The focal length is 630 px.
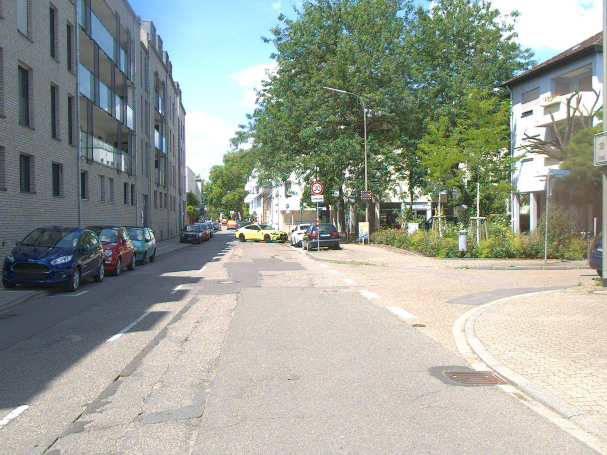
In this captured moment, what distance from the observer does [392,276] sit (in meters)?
18.2

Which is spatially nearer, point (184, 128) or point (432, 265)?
point (432, 265)

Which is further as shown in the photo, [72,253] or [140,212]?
[140,212]

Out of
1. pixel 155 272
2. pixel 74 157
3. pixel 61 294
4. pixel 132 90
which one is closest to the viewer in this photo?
pixel 61 294

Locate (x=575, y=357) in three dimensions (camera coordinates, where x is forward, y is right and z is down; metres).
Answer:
(7.03, 3.01, 1.37)

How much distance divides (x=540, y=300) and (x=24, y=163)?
696 inches

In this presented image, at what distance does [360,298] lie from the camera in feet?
42.5

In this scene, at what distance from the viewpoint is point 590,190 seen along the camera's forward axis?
2525cm

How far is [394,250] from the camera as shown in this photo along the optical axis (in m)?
29.5

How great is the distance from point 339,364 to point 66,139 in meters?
21.9

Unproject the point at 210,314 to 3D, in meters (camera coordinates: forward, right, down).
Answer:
(10.81, -1.59, 1.42)

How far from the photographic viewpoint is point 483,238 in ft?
89.5

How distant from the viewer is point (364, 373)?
21.3ft

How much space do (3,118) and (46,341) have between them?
12970mm

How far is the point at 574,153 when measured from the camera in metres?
23.2

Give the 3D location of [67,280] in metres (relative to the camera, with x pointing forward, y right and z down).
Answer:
(14.87, -5.54, 1.18)

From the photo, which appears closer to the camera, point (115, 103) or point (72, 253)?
point (72, 253)

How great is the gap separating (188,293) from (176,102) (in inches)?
2118

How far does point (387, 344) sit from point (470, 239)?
16525 millimetres

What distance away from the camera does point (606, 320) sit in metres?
9.34

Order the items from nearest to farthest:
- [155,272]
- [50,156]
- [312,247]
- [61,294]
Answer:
[61,294] → [155,272] → [50,156] → [312,247]

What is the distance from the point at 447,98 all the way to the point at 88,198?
23.0 meters

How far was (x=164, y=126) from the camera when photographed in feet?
179
